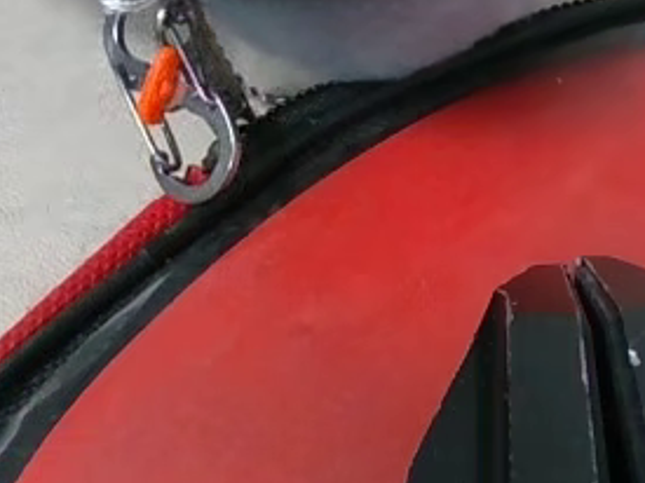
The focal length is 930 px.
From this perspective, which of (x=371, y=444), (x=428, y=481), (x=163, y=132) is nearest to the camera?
(x=428, y=481)

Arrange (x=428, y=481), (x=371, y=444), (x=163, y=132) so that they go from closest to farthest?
(x=428, y=481), (x=371, y=444), (x=163, y=132)

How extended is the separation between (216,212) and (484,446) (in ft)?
0.193

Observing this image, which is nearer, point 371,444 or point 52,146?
point 371,444

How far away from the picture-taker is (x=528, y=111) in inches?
4.56

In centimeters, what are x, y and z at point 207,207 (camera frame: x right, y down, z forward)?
(-1.4, -0.4, 11.8)

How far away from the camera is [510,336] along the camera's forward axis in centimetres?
7.6

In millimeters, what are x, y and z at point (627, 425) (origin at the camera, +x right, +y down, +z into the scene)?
(23, 14, 68)

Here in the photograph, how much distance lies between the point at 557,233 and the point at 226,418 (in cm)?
4.3

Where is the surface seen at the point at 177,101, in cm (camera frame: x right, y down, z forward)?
(-1.8, -1.8, 12.4)

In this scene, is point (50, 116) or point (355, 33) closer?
point (355, 33)

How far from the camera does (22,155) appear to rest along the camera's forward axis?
161 mm

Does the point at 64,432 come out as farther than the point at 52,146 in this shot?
No

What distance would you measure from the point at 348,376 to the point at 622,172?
4.1 cm

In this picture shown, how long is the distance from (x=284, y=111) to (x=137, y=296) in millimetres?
30

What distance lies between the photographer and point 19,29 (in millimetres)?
180

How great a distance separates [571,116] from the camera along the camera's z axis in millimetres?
114

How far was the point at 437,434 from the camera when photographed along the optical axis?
0.239 ft

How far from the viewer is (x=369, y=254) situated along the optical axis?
0.112 meters

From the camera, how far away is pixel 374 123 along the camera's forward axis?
0.120 m

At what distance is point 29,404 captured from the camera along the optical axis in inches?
4.55
